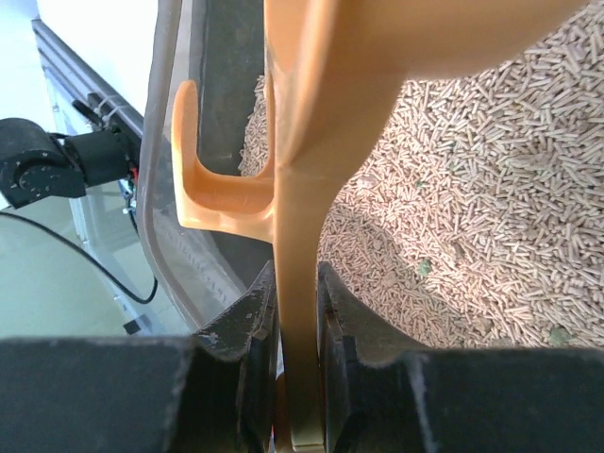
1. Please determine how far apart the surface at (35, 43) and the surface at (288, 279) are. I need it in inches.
28.9 in
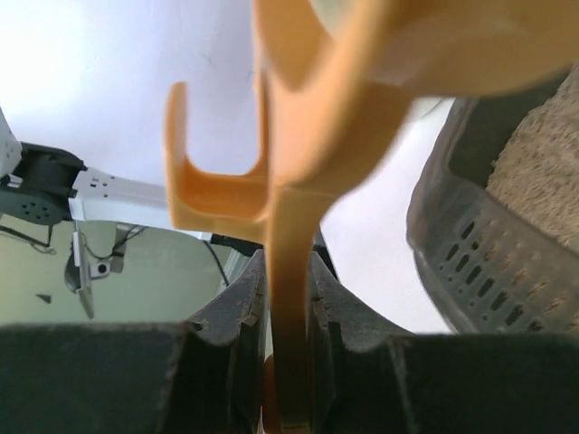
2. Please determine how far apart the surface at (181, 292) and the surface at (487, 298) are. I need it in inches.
43.7 in
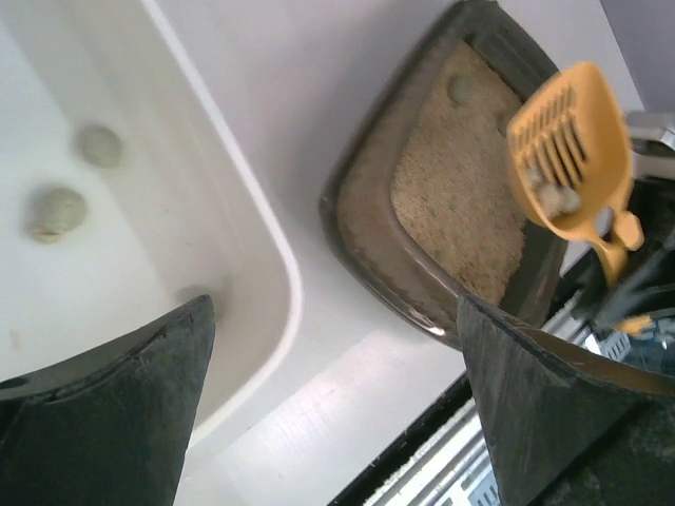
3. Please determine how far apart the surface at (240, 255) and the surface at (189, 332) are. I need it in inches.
9.8 in
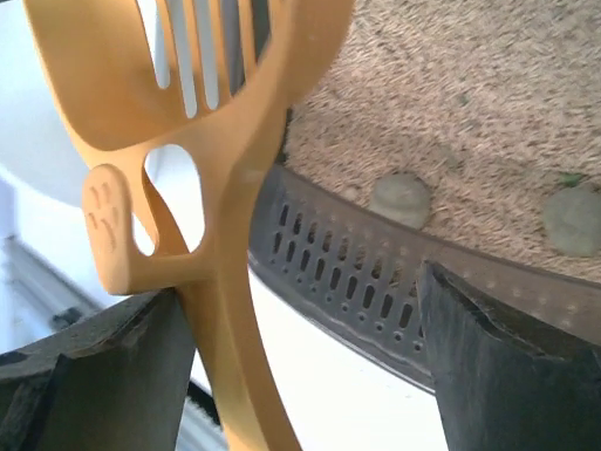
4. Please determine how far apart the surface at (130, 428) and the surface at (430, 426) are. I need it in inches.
9.7 in
